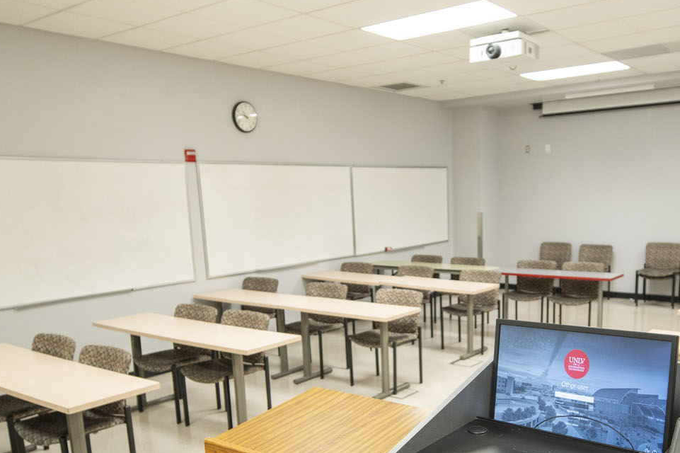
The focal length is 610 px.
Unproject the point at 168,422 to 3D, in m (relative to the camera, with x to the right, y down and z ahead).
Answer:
(-1.27, 1.48, 4.46)

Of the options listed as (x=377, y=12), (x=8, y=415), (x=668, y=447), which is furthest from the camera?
(x=377, y=12)

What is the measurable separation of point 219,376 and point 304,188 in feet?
11.5

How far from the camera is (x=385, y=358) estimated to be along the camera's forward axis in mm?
4691

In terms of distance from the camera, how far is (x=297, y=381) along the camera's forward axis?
17.3ft

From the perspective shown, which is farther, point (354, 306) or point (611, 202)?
point (611, 202)

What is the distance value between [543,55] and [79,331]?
16.6 ft

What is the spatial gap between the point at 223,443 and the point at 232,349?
2.04 metres

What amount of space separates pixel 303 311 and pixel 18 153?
98.0 inches

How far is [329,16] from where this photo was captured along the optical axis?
4.79 m

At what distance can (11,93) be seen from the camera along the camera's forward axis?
16.5 ft

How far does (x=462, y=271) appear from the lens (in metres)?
6.80

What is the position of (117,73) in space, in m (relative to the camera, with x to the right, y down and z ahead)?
(-1.89, -1.26, 5.66)

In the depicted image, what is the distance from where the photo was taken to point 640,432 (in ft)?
4.61

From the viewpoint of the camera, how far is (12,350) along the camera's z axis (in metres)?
4.05

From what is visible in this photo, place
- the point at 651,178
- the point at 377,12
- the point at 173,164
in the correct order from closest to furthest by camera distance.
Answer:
the point at 377,12 < the point at 173,164 < the point at 651,178

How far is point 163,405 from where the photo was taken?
16.0 ft

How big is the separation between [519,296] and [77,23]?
16.1ft

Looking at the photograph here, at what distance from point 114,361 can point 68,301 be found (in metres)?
1.80

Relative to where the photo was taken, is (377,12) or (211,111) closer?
(377,12)

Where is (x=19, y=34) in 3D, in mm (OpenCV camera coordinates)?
(-2395, -1399, 5088)

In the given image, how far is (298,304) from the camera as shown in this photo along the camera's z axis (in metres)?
5.29

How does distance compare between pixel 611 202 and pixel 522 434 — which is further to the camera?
pixel 611 202
